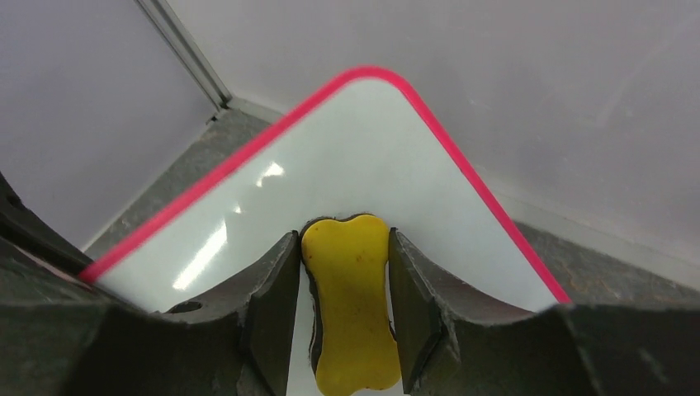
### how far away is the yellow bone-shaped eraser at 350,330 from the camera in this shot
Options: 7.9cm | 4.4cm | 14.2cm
14.2cm

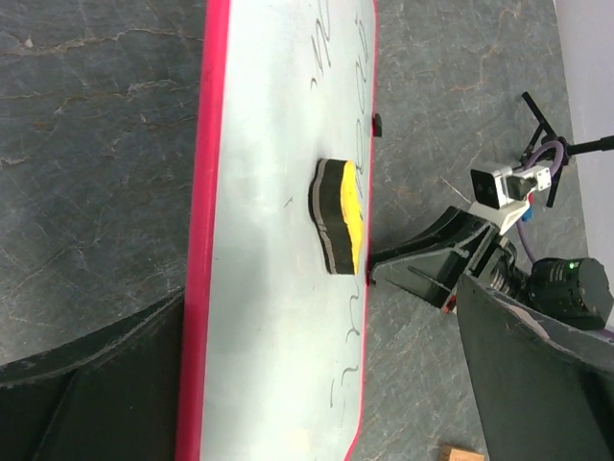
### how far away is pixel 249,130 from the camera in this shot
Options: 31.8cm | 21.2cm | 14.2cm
14.2cm

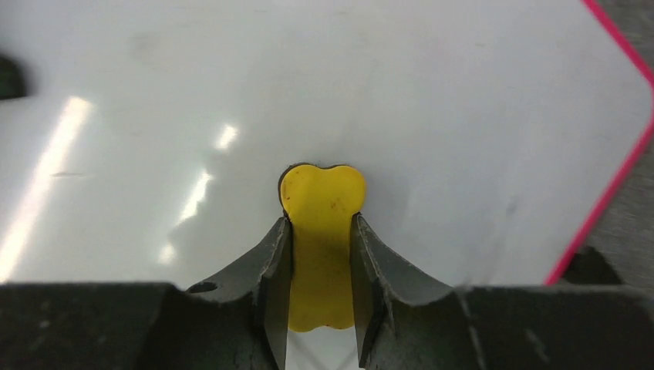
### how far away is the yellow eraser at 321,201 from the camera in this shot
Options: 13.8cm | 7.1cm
13.8cm

